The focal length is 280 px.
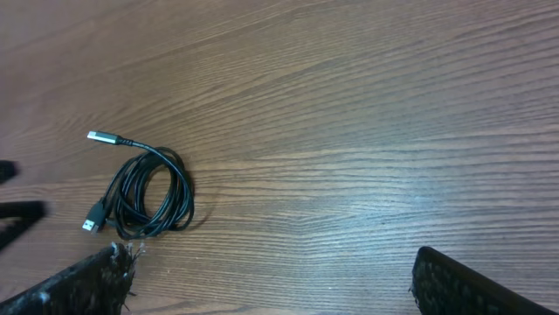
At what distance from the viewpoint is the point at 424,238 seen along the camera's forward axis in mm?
254

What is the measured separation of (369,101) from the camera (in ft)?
1.044

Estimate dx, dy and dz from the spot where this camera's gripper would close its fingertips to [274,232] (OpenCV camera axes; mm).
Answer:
(-2, 48, 213)

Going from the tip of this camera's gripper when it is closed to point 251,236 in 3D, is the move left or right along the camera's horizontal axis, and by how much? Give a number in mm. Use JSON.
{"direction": "left", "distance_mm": 29}

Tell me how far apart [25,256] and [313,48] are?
540 millimetres

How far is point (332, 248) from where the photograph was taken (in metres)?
0.280

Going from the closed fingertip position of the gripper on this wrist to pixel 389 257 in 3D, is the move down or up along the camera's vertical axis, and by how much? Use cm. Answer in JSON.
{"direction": "down", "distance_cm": 5.8}

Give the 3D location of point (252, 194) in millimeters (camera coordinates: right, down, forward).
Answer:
(-28, 45, 332)

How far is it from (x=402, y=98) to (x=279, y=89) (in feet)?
0.489

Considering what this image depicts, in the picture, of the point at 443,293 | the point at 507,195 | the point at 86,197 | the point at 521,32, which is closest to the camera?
the point at 443,293

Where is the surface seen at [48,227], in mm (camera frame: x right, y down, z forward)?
(-363, 112, 446)

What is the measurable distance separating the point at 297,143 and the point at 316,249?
12.1 cm

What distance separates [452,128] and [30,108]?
0.767 m

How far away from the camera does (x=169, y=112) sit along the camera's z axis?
431mm

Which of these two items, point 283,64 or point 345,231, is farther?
point 283,64

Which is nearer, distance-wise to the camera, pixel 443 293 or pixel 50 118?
pixel 443 293

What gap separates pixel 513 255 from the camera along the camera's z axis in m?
0.228

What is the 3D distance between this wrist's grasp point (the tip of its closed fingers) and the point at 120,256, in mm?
50

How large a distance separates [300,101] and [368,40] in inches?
4.35

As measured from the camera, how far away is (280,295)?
0.284m

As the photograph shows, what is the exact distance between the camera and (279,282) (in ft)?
0.946

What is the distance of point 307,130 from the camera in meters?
0.334

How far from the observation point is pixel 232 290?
0.995ft

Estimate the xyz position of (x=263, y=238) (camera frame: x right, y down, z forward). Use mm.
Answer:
(-15, 90, 310)

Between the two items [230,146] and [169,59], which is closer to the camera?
[230,146]

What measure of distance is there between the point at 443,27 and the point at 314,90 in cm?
15.7

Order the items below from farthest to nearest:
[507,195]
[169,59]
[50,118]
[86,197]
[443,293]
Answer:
[50,118]
[169,59]
[86,197]
[507,195]
[443,293]
